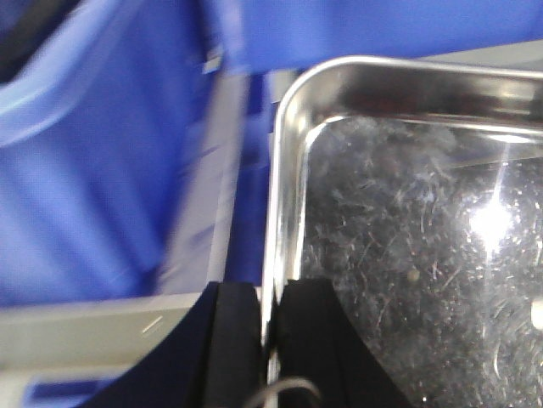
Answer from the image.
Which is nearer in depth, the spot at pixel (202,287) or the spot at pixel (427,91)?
the spot at pixel (427,91)

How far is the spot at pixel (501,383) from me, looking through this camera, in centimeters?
14.8 centimeters

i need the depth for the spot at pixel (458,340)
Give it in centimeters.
15.7 centimeters

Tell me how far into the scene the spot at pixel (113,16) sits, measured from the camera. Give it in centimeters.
25.0 centimeters

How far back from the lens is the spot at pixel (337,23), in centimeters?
37.4 centimeters

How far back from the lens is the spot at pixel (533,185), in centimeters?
18.0 centimeters

